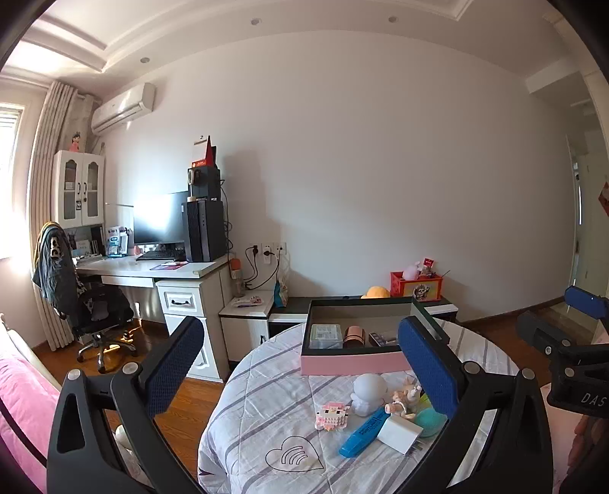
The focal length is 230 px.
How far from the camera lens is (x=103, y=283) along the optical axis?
3.846ft

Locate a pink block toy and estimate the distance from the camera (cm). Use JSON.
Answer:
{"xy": [331, 414], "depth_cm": 25.3}

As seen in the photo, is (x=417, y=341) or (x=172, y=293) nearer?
(x=417, y=341)

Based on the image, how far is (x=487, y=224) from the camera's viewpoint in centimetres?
143.5

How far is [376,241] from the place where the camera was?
1532mm

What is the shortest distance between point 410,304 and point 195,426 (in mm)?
1134

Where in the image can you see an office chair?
[95, 312]

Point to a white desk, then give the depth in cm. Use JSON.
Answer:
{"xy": [130, 269], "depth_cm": 117.6}

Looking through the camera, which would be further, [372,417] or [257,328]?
[257,328]

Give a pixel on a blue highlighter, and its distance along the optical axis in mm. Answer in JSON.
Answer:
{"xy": [364, 431], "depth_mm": 224}

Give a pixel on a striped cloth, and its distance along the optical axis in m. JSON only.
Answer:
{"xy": [267, 399], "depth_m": 0.309}

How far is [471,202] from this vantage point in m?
1.430

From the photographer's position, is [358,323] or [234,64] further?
[234,64]

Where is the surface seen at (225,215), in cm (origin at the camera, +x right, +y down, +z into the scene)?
(-51.7, -24.3, 159.0)

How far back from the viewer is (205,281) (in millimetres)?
1161

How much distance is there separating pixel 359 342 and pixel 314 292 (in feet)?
3.971

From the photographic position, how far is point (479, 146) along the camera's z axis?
135.6 cm

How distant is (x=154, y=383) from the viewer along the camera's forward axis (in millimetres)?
59

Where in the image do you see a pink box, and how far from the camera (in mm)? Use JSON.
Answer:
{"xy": [350, 363], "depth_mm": 365}

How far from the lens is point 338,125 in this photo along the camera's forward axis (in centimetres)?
144.9

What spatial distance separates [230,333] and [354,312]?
0.969 meters

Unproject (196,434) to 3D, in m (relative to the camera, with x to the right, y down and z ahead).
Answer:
(-0.495, 0.895, 0.785)

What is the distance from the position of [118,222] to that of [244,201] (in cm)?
131.3
